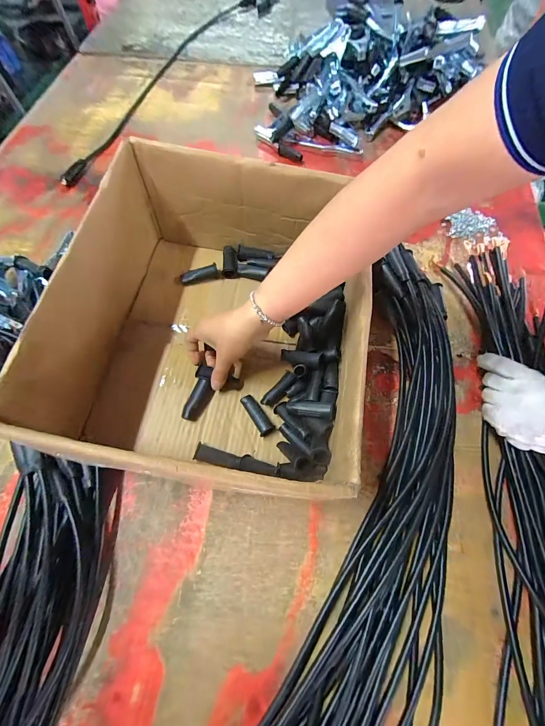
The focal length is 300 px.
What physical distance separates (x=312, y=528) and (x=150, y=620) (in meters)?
0.220

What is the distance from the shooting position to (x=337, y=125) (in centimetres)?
71.2

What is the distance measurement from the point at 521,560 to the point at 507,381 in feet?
0.715

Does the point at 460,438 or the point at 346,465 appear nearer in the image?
the point at 346,465

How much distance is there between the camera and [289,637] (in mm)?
330

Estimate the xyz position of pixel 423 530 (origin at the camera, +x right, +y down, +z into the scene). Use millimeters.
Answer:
(195, 217, 360)

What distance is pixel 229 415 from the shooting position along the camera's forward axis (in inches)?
16.83

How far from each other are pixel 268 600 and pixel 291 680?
0.078 metres

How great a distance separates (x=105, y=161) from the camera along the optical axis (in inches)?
29.60

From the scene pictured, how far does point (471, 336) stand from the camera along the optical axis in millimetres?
491

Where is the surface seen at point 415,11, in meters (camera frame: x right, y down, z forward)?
(0.550, -1.316, 1.198)

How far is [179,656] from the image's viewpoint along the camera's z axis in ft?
1.088

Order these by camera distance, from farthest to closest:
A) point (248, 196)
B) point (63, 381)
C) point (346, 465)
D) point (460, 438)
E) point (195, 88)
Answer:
point (195, 88) → point (248, 196) → point (460, 438) → point (63, 381) → point (346, 465)

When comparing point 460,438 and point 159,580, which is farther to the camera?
point 460,438

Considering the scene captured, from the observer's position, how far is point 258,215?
19.10 inches

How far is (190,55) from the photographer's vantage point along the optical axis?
1007mm

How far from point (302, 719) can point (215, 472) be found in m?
0.303

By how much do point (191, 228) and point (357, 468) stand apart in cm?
46.8

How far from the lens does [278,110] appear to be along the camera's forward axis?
2.661ft

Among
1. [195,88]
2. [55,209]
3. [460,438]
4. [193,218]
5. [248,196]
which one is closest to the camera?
[460,438]

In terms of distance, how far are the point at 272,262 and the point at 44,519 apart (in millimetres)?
478

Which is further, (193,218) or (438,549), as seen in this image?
(193,218)

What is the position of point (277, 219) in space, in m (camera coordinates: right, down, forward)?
(0.011, -0.218, 0.484)
